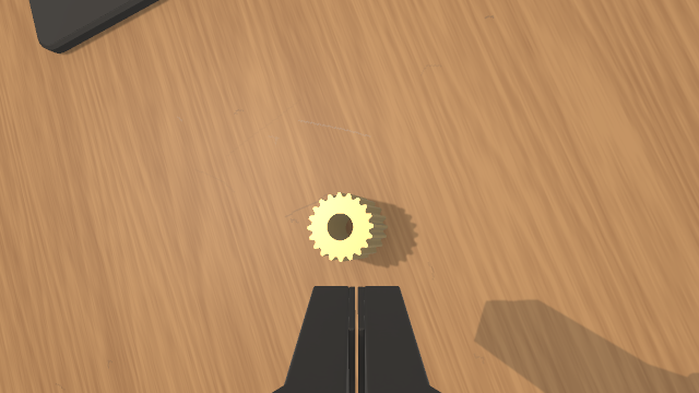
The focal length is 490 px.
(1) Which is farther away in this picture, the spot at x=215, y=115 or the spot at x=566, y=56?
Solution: The spot at x=215, y=115.
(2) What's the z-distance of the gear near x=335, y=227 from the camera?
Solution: 18.7 centimetres.
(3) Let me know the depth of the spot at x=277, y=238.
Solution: 20.8 centimetres.
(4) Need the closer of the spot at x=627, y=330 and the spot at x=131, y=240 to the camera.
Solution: The spot at x=627, y=330.
